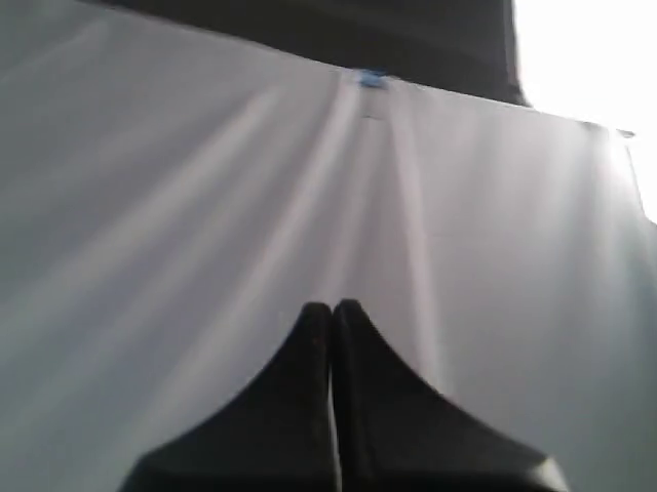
Input: the camera and the surface at (259, 438) less than 27 millimetres apart?
Options: No | Yes
Output: No
